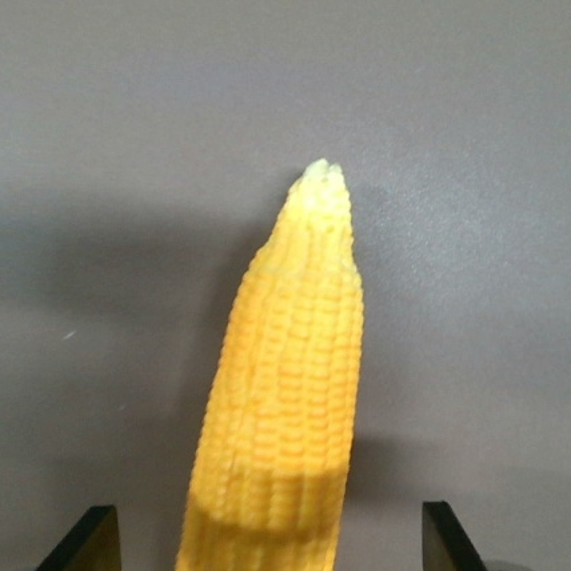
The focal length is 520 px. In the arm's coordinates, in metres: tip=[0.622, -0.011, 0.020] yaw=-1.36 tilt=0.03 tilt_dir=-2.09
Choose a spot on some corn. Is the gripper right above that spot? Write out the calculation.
Corn: pixel (266, 496)
Where the gripper would land: (272, 510)
Error right in the picture ≈ -0.001 m
Error up in the picture ≈ 0.016 m
Picture right, in the arm's axes = (cos(yaw), sin(yaw)) = (cos(-1.36), sin(-1.36)) = (0.209, -0.978)
Picture up, in the arm's axes = (-sin(yaw), cos(yaw)) = (0.978, 0.209)
Move = error right · picture right + error up · picture up = -0.001 · (0.209, -0.978) + 0.016 · (0.978, 0.209) = (0.015, 0.004) m
Goal = tip + move = (0.622, -0.011) + (0.015, 0.004) = (0.637, -0.007) m
Distance to move = √(0.015² + 0.004²) = 0.016 m
Lined up (within 0.02 m)? 0.016 < 0.02, so yes
